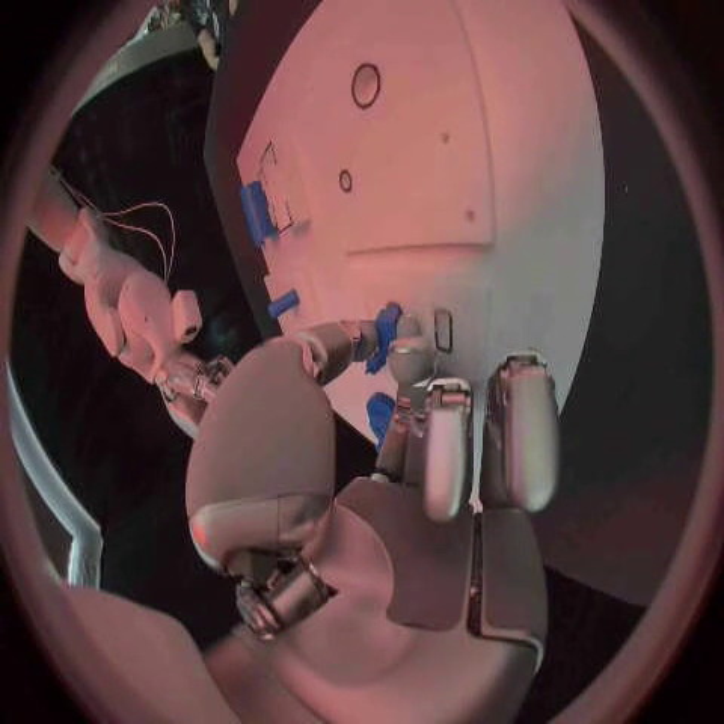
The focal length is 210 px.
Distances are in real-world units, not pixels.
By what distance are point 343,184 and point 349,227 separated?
2.5 centimetres

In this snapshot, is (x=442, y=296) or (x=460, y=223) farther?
(x=442, y=296)

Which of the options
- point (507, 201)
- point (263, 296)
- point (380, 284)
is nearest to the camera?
point (507, 201)

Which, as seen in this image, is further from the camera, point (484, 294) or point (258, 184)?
point (258, 184)

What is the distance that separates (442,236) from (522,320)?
2.12 inches

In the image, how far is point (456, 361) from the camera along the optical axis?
0.124 m

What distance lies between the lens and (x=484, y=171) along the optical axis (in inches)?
2.60

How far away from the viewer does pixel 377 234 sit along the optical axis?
12.0 centimetres

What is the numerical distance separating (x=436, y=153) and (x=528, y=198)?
45 mm

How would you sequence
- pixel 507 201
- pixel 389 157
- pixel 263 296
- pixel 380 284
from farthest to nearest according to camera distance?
1. pixel 263 296
2. pixel 380 284
3. pixel 389 157
4. pixel 507 201

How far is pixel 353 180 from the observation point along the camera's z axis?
113 mm

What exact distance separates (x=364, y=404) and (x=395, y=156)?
214 millimetres

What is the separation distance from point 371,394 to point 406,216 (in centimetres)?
16.0

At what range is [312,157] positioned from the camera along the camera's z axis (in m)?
0.127

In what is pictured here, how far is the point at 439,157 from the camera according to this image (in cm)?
7.5

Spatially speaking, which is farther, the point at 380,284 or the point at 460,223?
the point at 380,284

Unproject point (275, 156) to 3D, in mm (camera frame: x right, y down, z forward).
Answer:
(-78, -144, 136)

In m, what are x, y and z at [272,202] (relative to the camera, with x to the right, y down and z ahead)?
(-0.098, -0.134, 0.180)

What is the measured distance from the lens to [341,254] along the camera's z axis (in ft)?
0.519

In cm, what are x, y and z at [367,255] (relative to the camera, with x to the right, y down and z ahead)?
(0.2, -6.1, 14.0)

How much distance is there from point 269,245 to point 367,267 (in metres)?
0.191

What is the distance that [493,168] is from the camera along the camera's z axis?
0.066 m

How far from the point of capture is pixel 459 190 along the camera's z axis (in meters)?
0.077
